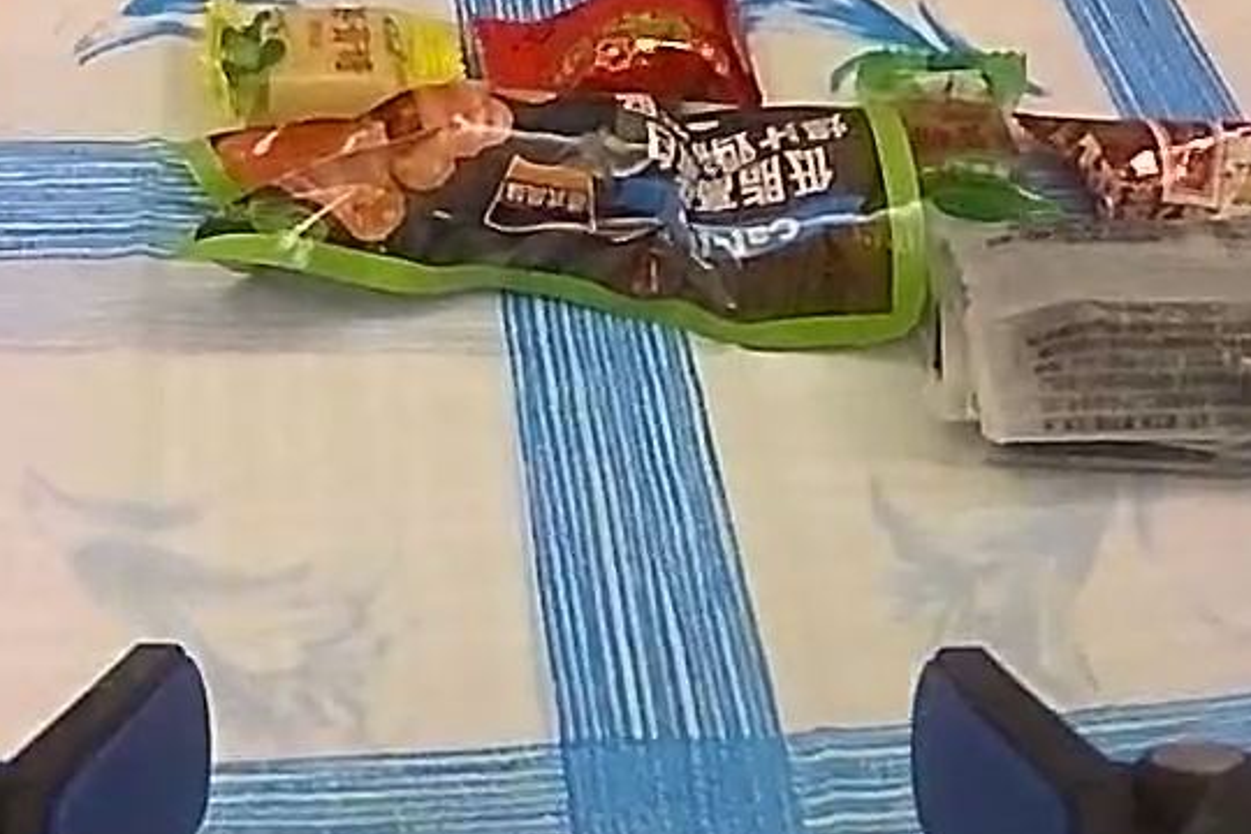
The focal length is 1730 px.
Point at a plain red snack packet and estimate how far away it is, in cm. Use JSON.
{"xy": [670, 42], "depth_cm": 28.7}
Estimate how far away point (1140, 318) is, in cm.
24.9
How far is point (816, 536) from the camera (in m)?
0.240
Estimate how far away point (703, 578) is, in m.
0.234
